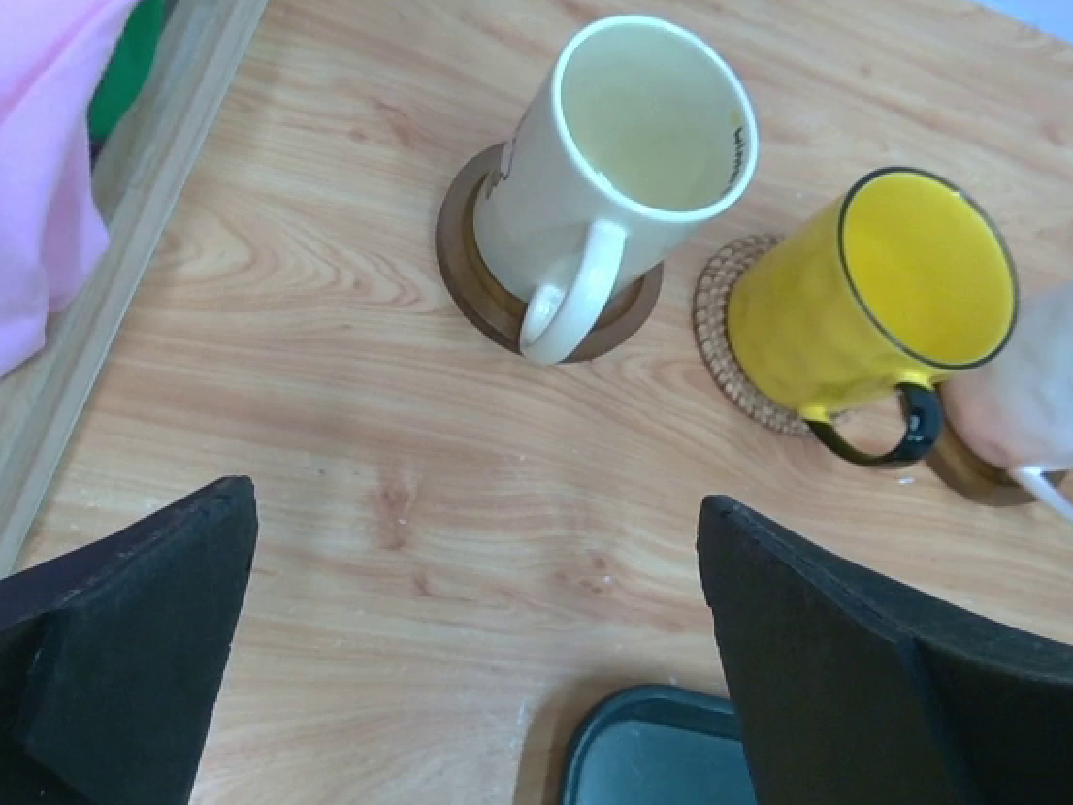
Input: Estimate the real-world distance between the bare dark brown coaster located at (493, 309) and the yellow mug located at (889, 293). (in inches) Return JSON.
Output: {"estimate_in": 7.3}
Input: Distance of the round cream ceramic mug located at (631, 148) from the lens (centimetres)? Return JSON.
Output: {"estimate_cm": 32.1}
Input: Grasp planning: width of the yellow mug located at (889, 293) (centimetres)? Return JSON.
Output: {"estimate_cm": 11.2}
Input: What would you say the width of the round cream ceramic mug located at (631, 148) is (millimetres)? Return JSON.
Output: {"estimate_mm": 71}
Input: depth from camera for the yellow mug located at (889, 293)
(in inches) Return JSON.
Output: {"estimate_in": 13.7}
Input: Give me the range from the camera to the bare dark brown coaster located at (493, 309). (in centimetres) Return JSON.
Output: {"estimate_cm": 33.2}
